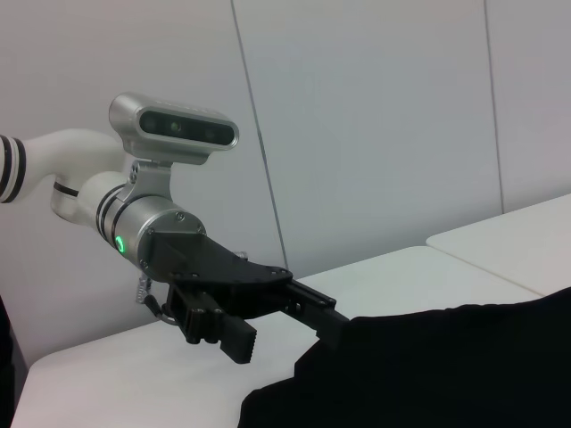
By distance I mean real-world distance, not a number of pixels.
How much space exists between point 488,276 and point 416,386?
0.920ft

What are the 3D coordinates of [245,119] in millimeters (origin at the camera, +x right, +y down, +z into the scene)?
(-67, -144, 810)

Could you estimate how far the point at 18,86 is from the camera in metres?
0.708

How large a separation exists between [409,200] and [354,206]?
99 millimetres

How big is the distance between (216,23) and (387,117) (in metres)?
0.303

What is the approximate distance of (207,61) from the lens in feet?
2.538

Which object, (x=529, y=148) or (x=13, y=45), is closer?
(x=13, y=45)

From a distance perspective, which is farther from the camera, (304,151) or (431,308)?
(304,151)

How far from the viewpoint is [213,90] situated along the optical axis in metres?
0.786

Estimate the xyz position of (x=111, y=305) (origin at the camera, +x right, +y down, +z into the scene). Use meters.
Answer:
(-0.270, 0.135, 0.817)

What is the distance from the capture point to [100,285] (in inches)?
31.77

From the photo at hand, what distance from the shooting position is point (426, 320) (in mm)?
608

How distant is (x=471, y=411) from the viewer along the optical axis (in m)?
0.448

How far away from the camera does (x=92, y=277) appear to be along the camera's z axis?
31.53 inches

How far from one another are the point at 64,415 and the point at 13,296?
0.855 feet

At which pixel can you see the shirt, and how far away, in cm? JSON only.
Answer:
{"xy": [428, 366], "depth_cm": 51.3}

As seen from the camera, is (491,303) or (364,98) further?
(364,98)

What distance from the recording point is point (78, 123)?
74.3 centimetres
